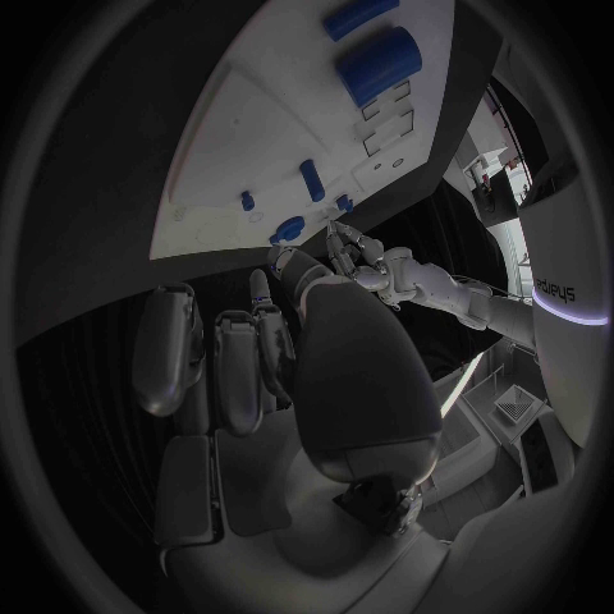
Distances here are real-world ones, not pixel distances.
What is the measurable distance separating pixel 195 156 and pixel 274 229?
229mm

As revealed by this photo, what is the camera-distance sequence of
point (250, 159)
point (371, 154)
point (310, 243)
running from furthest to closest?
point (310, 243) → point (371, 154) → point (250, 159)

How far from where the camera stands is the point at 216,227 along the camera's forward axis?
21.2 centimetres

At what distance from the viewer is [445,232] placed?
113.3 cm

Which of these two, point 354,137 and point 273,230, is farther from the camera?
point 273,230

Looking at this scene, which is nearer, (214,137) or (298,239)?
(214,137)

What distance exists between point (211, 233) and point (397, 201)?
57.8 centimetres

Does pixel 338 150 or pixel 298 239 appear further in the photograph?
pixel 298 239

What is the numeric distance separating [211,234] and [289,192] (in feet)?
0.397

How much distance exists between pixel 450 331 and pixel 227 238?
1.702 m

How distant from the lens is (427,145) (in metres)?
0.211

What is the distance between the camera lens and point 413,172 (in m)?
0.320

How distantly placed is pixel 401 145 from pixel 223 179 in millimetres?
251

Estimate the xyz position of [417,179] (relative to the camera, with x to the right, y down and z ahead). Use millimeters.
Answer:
(329, -288, 373)

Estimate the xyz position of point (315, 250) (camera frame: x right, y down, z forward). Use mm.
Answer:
(53, -175, 654)

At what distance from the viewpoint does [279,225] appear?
0.314 meters

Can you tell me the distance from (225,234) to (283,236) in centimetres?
12.2

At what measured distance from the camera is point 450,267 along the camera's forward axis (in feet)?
3.731

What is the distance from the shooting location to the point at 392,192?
0.406 metres

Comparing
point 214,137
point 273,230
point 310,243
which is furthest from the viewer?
point 310,243

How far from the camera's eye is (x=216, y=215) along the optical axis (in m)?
0.190

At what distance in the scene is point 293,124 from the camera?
4.45 inches

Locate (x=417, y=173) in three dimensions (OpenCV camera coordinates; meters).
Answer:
(0.298, -0.274, 0.333)
